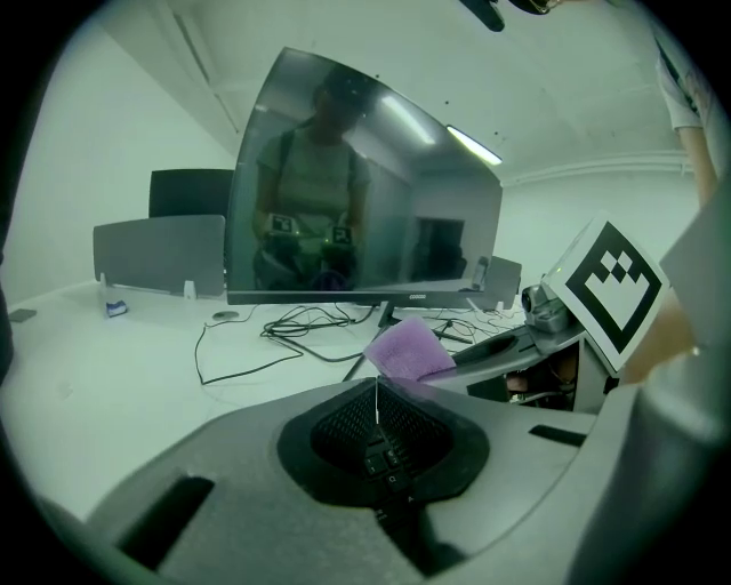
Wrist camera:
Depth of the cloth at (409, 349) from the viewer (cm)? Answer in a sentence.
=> The cloth at (409, 349) appears at a camera distance of 14.0 centimeters.
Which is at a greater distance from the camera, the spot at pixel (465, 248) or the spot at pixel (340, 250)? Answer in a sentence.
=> In this photo, of the spot at pixel (465, 248) and the spot at pixel (340, 250), the more distant one is the spot at pixel (465, 248).
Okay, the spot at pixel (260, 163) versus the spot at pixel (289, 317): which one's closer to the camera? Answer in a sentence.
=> Weighing the spot at pixel (260, 163) against the spot at pixel (289, 317) for camera distance, the nearer is the spot at pixel (260, 163).
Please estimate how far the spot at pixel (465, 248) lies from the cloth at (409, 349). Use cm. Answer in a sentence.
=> A straight line from the spot at pixel (465, 248) to the cloth at (409, 349) would be 34.3 centimeters long.
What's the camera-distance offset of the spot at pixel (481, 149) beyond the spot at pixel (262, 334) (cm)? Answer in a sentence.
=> The spot at pixel (481, 149) is more remote from the camera than the spot at pixel (262, 334) by 159.1 centimeters.
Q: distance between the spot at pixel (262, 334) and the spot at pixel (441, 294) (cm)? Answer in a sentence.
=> Between the spot at pixel (262, 334) and the spot at pixel (441, 294), the distance is 39.1 centimeters.
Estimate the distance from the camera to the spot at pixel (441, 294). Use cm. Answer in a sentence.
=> The spot at pixel (441, 294) appears at a camera distance of 37.3 centimeters.
